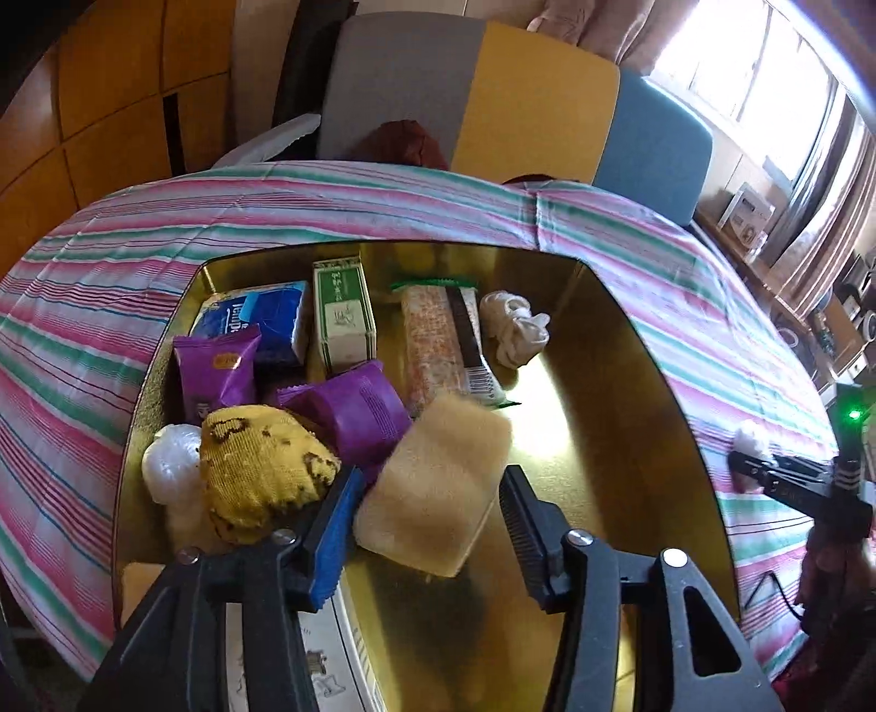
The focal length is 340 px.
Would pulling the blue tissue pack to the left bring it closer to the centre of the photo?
No
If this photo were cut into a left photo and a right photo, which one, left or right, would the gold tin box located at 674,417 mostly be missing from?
Left
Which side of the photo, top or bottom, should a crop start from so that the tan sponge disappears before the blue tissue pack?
Bottom
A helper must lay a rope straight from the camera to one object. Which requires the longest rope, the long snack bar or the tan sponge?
The long snack bar
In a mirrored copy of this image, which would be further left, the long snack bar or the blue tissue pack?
The long snack bar
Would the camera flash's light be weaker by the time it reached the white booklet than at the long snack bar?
No
